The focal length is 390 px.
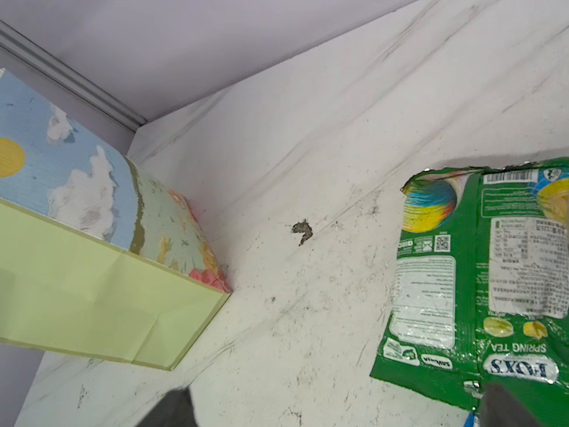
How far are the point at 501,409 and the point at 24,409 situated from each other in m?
0.79

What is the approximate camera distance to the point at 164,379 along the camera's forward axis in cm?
48.7

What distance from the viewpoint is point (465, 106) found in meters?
0.35

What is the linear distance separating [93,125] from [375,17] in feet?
2.05

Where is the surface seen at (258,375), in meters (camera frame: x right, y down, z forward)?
(-0.022, 0.144, 0.396)

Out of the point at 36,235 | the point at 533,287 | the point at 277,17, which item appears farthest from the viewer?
the point at 277,17

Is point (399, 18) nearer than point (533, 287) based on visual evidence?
No

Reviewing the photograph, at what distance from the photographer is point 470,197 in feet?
0.90

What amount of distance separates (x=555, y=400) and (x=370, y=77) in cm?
35.2

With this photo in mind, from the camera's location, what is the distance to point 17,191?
1.139ft

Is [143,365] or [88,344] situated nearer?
[88,344]

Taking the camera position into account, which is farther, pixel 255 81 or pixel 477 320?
pixel 255 81

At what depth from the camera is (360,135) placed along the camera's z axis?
0.43 metres

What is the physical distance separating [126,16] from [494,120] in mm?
588

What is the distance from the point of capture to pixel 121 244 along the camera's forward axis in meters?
0.39

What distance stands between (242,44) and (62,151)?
0.35m

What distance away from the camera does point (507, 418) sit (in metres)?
0.08

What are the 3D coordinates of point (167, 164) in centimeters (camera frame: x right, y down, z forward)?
(-19.8, -8.2, 71.1)

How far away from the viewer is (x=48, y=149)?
0.37m

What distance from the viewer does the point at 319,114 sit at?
0.49m

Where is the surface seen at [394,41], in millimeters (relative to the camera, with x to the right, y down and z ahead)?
(134, -195, 451)

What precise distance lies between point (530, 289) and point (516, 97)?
17.2cm

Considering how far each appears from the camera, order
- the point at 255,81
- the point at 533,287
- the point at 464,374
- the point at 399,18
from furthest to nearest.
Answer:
the point at 255,81 → the point at 399,18 → the point at 464,374 → the point at 533,287
